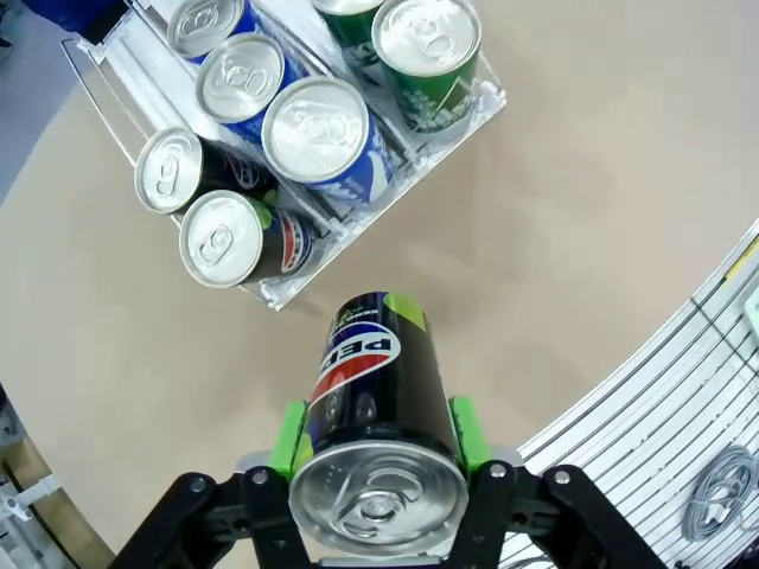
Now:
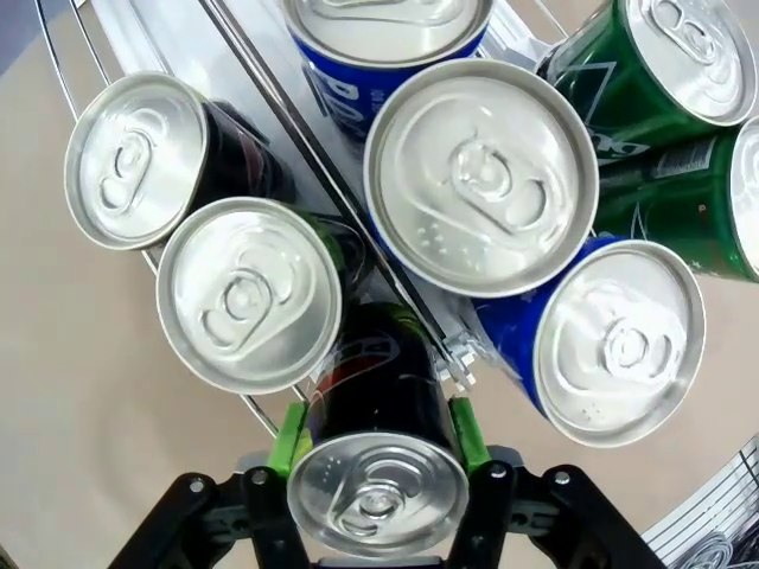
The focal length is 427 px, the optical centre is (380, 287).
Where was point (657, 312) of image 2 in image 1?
[330, 107]
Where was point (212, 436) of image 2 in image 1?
[206, 322]
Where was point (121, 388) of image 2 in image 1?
[147, 301]
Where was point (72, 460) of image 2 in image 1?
[115, 371]
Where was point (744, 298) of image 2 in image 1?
[621, 157]
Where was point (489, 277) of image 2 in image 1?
[241, 113]
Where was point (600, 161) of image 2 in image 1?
[377, 65]
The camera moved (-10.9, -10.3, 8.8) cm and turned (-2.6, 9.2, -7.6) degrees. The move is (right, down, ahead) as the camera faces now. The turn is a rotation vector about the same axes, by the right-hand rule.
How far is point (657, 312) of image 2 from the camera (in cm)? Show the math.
Match in image 1: (330, 107)
Lens distortion: too large to triangulate
Depth by eye ≈ 9.0 cm
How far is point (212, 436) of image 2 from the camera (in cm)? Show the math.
Match in image 1: (206, 322)
Lens distortion: too large to triangulate
Depth by eye ≈ 24.5 cm
